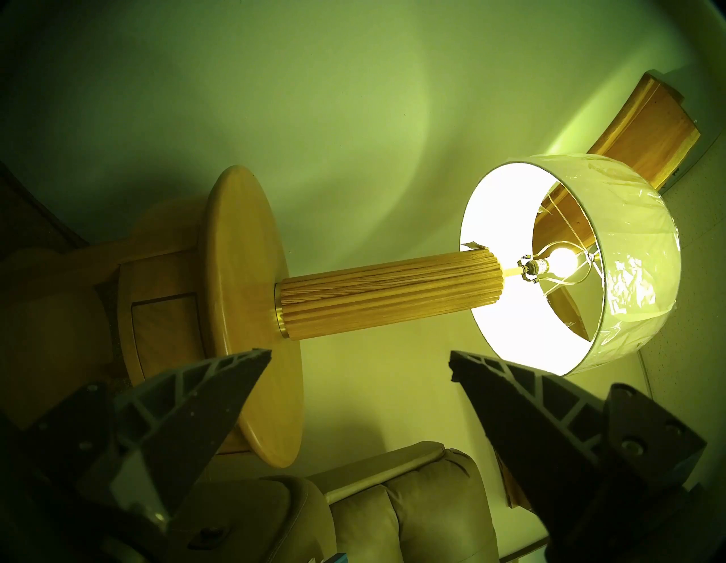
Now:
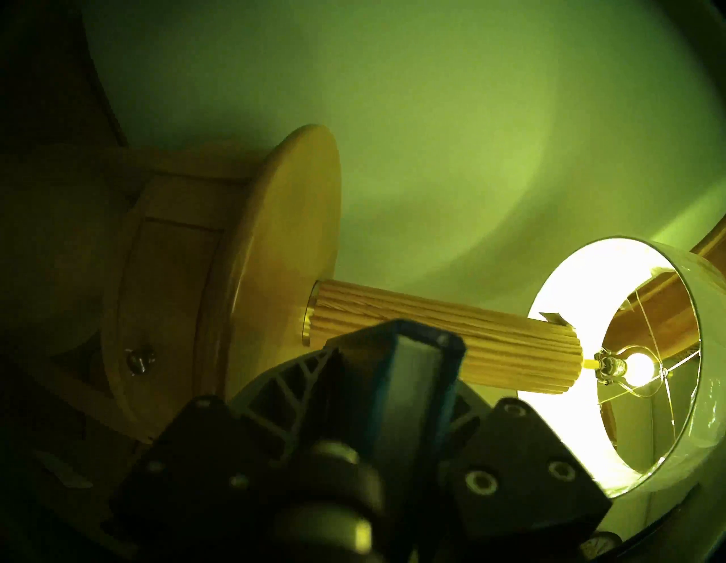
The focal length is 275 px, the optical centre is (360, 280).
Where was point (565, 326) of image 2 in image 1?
[483, 250]
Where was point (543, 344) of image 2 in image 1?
[467, 270]
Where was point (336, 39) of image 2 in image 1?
[212, 68]
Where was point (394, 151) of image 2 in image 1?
[300, 143]
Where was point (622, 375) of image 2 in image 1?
[547, 271]
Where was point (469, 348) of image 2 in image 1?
[410, 294]
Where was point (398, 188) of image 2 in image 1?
[316, 172]
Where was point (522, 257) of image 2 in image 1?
[443, 193]
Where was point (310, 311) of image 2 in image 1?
[279, 310]
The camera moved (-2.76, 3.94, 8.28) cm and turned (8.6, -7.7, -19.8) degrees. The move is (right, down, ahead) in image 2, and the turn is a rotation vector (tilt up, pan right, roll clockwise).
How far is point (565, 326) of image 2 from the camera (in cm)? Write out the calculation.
Same point in image 1: (483, 250)
Lens distortion: too large to triangulate
Depth ≈ 41.3 cm
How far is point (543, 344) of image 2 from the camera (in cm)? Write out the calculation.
Same point in image 1: (467, 270)
Lens distortion: too large to triangulate
Depth ≈ 38.3 cm
